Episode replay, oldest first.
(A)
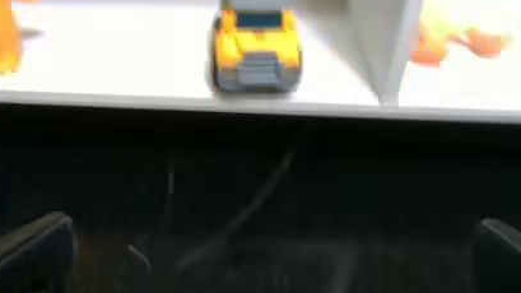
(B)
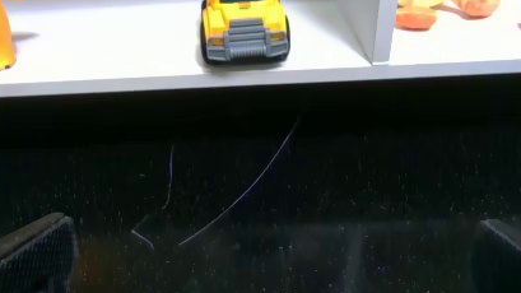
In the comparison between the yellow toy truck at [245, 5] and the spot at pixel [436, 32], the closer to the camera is the yellow toy truck at [245, 5].
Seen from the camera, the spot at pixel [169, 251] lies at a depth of 28.8 centimetres.
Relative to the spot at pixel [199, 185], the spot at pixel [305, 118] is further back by 6.9 centimetres.
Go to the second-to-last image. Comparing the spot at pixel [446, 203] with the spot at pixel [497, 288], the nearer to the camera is the spot at pixel [497, 288].
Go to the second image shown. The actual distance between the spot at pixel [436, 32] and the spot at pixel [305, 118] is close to 14.2 centimetres.
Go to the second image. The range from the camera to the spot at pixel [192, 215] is 31.4 centimetres.
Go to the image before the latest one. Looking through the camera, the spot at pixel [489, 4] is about 41.7 centimetres away.
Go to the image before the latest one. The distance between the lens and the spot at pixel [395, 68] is 27.9 centimetres.
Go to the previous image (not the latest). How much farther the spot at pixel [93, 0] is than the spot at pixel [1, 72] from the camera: 10.8 centimetres.
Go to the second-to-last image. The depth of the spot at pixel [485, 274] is 9.5 centimetres.
